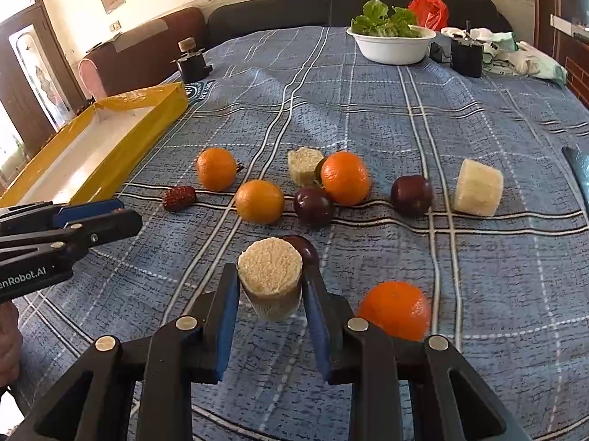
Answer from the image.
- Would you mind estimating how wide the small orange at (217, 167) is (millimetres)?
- Roughly 34 millimetres
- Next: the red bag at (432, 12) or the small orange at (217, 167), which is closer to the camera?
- The small orange
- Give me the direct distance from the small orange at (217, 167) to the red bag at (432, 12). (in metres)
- Roughly 1.06 metres
